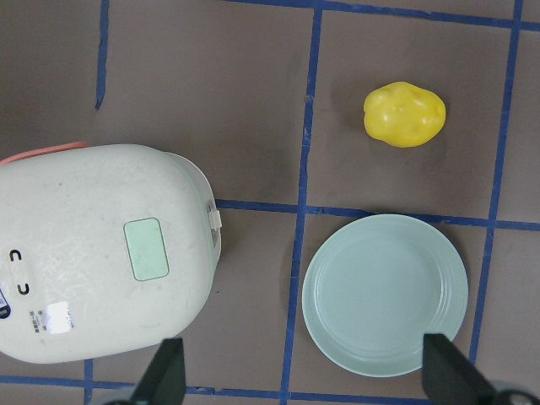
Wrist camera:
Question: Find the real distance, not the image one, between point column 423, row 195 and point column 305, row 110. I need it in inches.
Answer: 7.1 inches

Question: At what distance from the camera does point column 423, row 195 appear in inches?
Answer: 19.0 inches

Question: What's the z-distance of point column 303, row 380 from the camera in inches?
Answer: 19.6 inches

